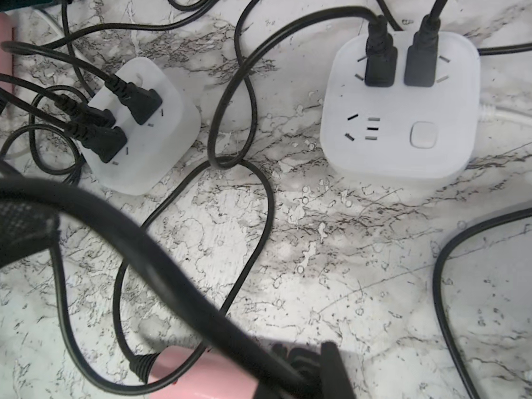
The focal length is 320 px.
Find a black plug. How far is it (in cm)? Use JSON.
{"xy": [422, 51], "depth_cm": 18.8}
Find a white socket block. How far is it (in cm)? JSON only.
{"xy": [162, 140], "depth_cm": 26.1}
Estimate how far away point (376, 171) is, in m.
0.204
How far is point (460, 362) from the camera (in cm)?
18.4
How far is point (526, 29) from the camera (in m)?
0.230
